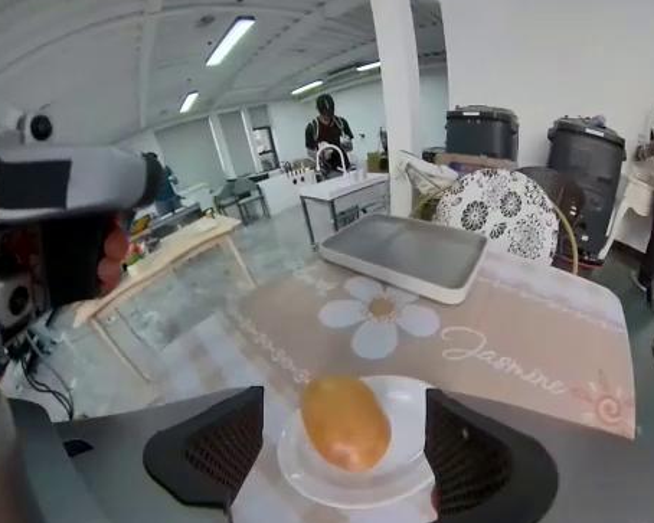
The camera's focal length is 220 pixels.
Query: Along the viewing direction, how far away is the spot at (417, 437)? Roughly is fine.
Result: 0.16 m.
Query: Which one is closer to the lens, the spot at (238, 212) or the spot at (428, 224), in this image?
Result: The spot at (428, 224).
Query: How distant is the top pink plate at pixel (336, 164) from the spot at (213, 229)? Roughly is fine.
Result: Not in this picture.
